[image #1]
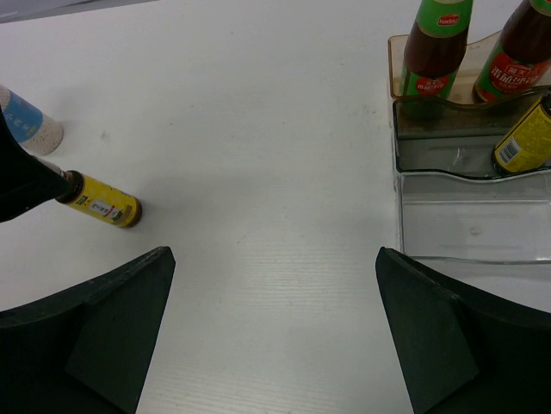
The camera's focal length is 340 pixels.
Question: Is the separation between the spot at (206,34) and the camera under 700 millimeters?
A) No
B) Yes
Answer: B

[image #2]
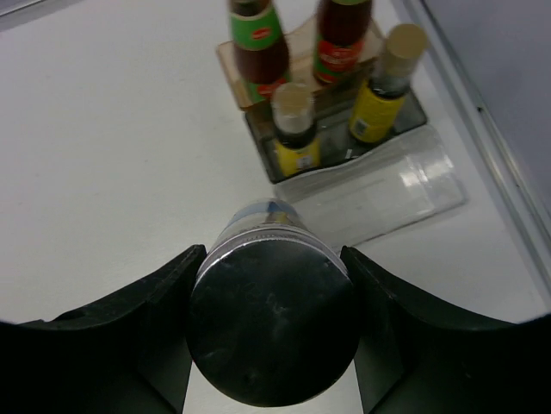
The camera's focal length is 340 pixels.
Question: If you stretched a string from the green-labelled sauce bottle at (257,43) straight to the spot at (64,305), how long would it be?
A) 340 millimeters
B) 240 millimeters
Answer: A

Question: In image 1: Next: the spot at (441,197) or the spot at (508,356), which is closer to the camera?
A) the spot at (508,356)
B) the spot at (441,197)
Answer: A

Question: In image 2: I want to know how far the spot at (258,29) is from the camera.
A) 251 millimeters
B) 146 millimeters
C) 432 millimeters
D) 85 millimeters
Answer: A

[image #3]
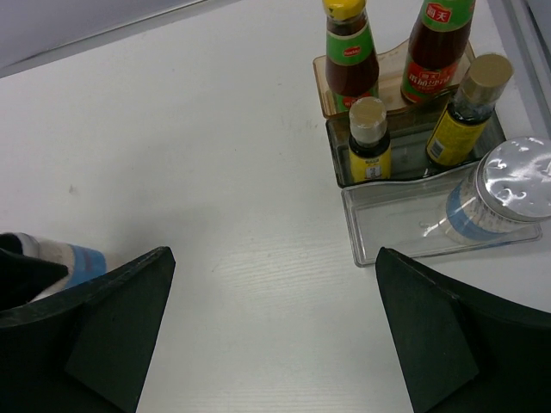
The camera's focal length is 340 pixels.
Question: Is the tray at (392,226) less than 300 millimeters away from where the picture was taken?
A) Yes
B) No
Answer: B

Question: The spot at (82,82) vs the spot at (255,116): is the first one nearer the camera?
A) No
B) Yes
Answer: A

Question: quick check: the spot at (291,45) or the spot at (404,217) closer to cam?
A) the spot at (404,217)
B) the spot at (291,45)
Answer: A

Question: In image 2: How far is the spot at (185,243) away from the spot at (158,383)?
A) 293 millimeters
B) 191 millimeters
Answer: A

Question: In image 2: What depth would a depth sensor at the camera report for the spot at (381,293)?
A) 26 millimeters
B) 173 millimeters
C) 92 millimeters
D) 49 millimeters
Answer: C

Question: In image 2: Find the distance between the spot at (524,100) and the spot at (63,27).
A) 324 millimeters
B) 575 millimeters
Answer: B

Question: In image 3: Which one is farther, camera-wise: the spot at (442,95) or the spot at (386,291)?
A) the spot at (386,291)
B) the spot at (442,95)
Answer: B

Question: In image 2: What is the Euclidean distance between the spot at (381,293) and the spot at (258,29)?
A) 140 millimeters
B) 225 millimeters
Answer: B

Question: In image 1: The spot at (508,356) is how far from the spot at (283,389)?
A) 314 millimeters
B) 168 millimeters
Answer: A

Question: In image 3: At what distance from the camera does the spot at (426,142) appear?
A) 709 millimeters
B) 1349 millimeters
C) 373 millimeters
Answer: C

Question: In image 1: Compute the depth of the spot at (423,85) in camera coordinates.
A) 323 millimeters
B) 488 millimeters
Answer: A

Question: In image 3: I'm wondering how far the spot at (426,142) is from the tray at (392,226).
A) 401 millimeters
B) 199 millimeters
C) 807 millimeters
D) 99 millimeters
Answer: D

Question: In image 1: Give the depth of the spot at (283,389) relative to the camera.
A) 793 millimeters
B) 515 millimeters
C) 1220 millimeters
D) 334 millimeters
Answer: D

